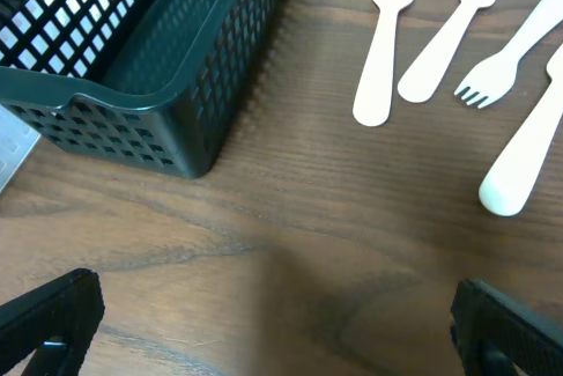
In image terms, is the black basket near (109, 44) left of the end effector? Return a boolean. True
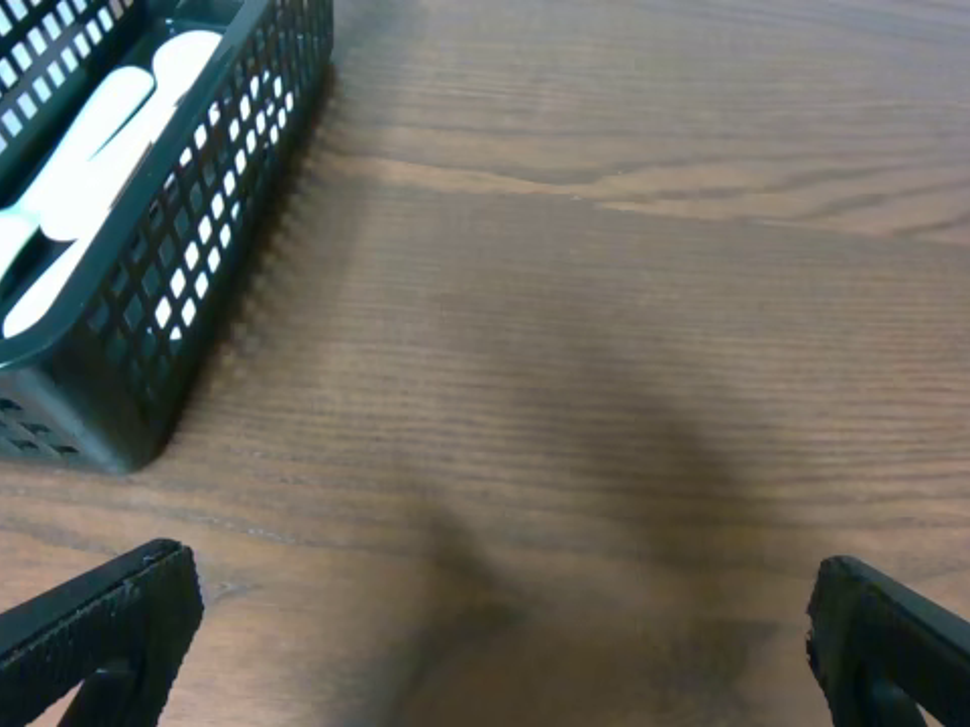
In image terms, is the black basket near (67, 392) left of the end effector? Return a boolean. True
